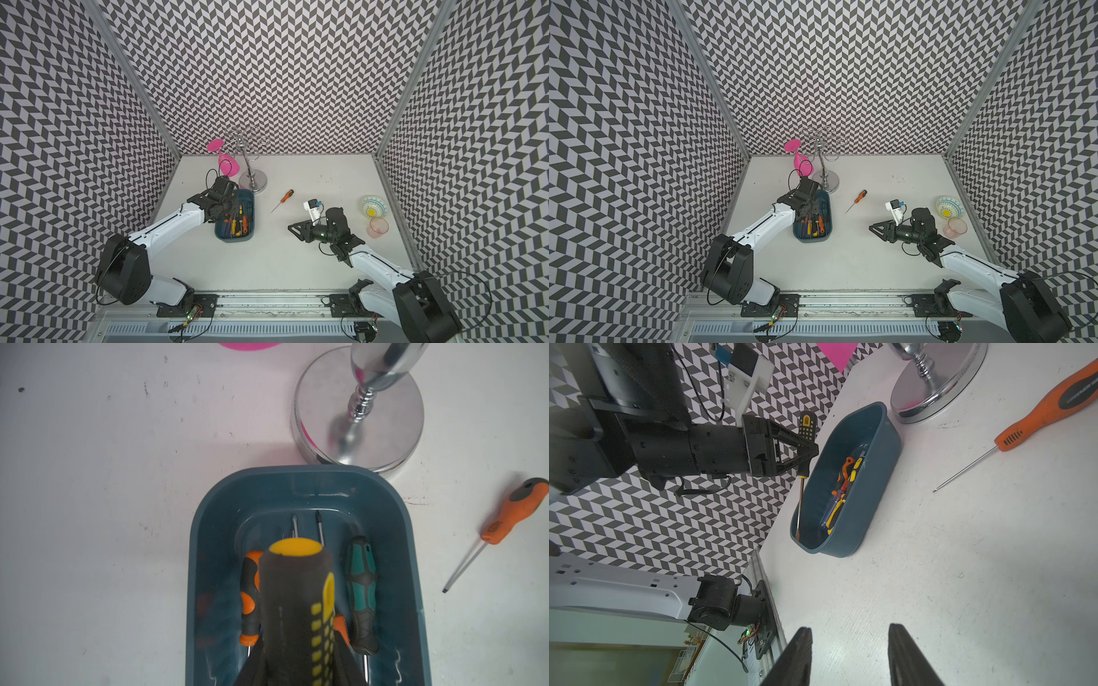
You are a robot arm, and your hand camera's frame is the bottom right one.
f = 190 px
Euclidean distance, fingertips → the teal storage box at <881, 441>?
Around 236 mm
